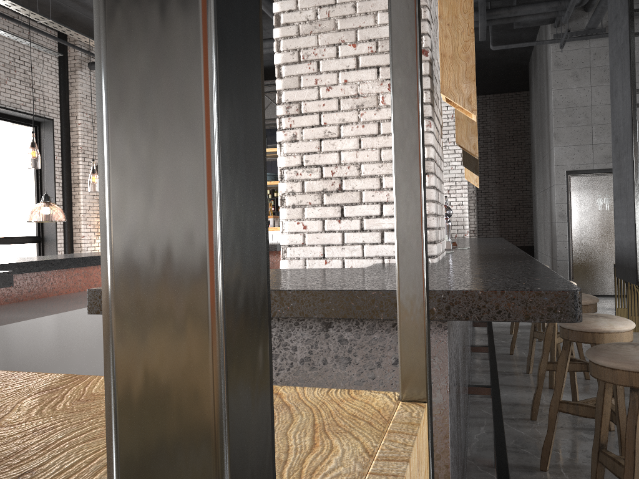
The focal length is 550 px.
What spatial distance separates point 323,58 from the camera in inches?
113

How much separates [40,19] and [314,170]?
352 centimetres

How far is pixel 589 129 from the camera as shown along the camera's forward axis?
8.97 metres

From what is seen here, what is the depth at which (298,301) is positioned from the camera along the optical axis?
169 cm

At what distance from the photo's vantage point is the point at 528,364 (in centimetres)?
460

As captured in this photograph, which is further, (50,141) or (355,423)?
(50,141)

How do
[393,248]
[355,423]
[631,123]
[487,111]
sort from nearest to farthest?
[355,423] < [393,248] < [631,123] < [487,111]

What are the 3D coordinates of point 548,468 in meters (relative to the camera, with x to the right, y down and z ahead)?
(1.17, 1.22, 2.82)

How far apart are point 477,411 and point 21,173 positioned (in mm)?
8830

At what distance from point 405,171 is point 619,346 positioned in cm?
171

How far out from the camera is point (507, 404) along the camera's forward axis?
3853mm

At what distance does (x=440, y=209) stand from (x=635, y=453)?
1.55 meters

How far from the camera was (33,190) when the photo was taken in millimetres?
9829

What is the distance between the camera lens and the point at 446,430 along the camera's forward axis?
1638 mm

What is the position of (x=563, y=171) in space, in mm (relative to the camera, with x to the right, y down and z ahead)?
(4000, -936, 9083)

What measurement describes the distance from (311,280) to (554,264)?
336 inches

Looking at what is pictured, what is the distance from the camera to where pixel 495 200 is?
16.0 meters

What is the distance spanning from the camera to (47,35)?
8.62 meters

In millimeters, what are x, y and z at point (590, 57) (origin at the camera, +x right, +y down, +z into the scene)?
(4390, -2762, 8959)

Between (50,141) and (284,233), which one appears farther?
(50,141)

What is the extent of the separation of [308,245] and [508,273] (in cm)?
116

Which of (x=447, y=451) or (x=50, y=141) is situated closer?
(x=447, y=451)

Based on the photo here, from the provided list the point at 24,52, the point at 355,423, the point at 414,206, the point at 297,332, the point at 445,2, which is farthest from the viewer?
the point at 24,52
